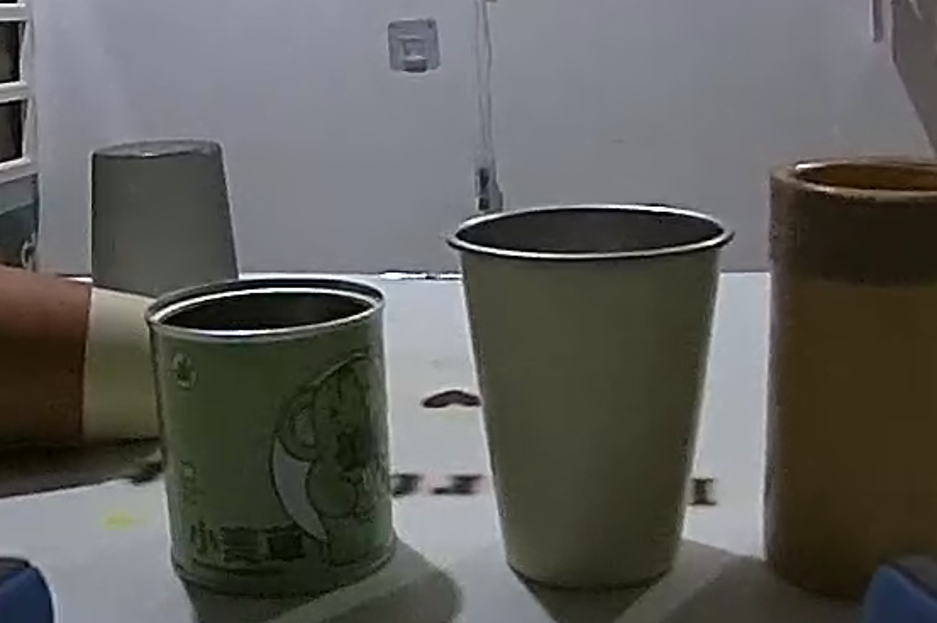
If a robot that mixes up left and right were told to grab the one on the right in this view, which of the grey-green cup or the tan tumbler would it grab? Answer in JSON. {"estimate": "the grey-green cup"}
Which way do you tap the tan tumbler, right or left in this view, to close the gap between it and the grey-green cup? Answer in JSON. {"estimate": "left"}
